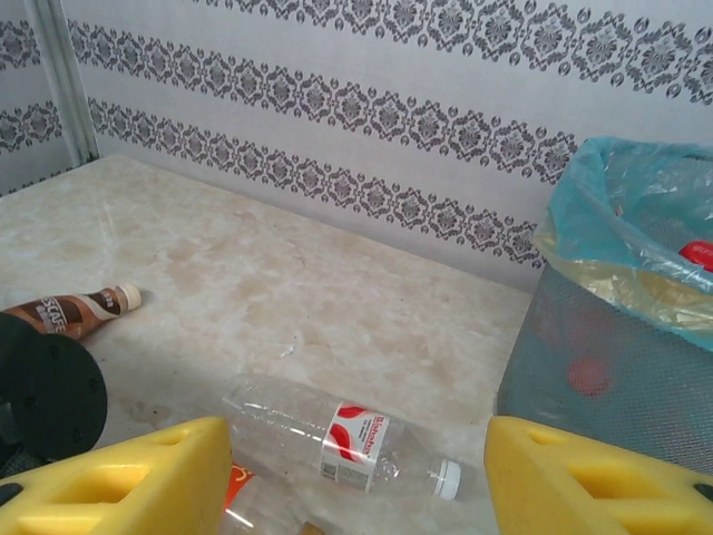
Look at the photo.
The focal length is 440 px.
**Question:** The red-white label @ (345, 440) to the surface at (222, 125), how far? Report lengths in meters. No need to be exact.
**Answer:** 0.60

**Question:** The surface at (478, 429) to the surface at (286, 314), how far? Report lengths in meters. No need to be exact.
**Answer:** 0.27

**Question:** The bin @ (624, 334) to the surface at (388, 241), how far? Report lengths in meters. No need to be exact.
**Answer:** 0.49

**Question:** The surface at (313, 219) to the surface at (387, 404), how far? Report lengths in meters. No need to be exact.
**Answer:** 0.40

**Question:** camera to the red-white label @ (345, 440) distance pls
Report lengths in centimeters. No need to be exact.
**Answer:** 38

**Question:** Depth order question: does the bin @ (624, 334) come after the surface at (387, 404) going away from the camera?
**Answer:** No.

